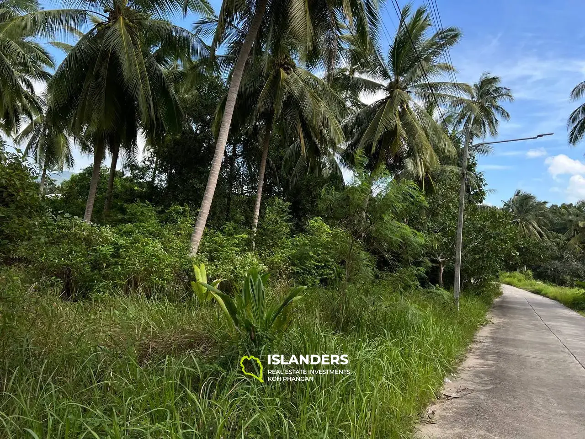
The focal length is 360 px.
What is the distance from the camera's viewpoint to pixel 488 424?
3711 millimetres

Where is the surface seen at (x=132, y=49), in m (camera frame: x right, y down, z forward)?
(-4.51, -4.80, 10.08)

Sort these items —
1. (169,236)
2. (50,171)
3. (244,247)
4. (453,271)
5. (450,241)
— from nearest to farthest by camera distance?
(50,171) < (169,236) < (244,247) < (450,241) < (453,271)

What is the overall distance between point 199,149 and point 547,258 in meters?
24.4

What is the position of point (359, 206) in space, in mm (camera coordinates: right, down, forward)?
(1057, -206, 5645)

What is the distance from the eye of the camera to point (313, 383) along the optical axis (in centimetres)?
329

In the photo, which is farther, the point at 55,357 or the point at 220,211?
the point at 220,211

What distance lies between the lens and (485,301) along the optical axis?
1488 centimetres

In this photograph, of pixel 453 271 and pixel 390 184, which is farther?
pixel 453 271

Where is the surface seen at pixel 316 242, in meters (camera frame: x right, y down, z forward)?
(0.74, 0.69, 10.76)

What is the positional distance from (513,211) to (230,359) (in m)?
46.2

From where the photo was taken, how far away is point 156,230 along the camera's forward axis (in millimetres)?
9023

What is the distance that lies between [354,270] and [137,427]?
14.2 ft

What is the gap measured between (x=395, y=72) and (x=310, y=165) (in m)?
5.41

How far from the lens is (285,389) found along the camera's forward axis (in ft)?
10.8

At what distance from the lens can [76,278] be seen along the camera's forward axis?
21.1 ft

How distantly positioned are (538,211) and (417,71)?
38099mm

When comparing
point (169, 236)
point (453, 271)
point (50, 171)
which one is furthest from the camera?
point (453, 271)

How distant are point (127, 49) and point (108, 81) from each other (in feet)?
6.14

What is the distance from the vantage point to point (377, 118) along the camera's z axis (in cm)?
1491

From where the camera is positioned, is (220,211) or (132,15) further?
(220,211)

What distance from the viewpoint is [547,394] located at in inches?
186

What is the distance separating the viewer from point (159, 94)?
41.0 ft
